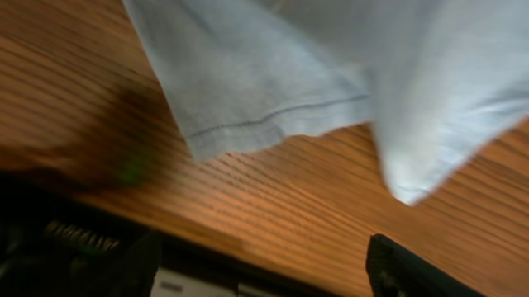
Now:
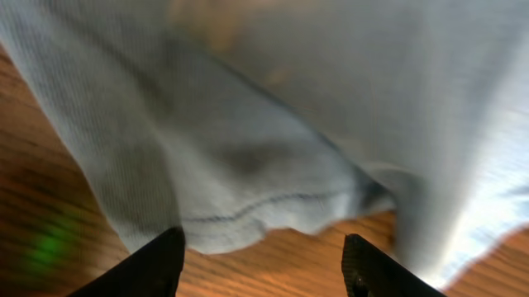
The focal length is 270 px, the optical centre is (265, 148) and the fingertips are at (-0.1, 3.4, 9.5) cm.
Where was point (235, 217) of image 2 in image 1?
[262, 121]
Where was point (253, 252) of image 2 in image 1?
[276, 158]
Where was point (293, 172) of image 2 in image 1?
[299, 86]
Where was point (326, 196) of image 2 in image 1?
[326, 105]
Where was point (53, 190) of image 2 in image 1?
[146, 107]
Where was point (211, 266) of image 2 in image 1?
[246, 169]
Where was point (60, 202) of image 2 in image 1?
[150, 116]
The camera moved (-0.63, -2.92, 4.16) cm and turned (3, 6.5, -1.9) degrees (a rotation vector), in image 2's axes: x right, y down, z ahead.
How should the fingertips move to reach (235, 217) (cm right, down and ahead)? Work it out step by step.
Same point in image 1: (262, 121)
Lens distortion: small
Corrected for the turn = (262, 121) rotated by (-3, -6.5, 1.9) degrees = (232, 134)
Parallax in y = 134 - 217 = -83 px
Pixels from centre = 134 - 148 = -14 px
Depth = (focal length * move down - pixels from centre * move ahead) / parallax = (270 * (-2.92) - (-14) * 4.16) / (-83) = (-788.4 - (-58.24)) / (-83) = -730.16 / (-83) = 8.8 cm
Right of the camera = (x - centre x) * depth / focal length = (235 - 265) * 8.8 / 270 = -1.0 cm
Down from the camera = (y - centre y) * depth / focal length = (217 - 148) * 8.8 / 270 = 2.2 cm
From the fingertips = (right, down, depth) - fingertips = (-1.0, 2.2, 8.8) - (-0.1, 3.4, 9.5) = (-0.9, -1.2, -0.7) cm
Is that point where the fingertips would close? maybe
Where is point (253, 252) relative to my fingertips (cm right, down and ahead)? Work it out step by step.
Same point in image 1: (276, 158)
Lens distortion: small
Corrected for the turn = (276, 158) rotated by (-3, -6.5, 1.9) degrees = (245, 172)
Parallax in y = 172 - 252 = -80 px
Pixels from centre = 172 - 148 = 24 px
Depth = (focal length * move down - pixels from centre * move ahead) / parallax = (270 * (-2.92) - 24 * 4.16) / (-80) = (-788.4 - 99.84) / (-80) = -888.24 / (-80) = 11.1 cm
Right of the camera = (x - centre x) * depth / focal length = (253 - 265) * 11.1 / 270 = -0.5 cm
Down from the camera = (y - centre y) * depth / focal length = (252 - 148) * 11.1 / 270 = 4.3 cm
From the fingertips = (right, down, depth) - fingertips = (-0.5, 4.3, 11.1) - (-0.1, 3.4, 9.5) = (-0.4, 0.9, 1.6) cm
Is that point where the fingertips would close? maybe
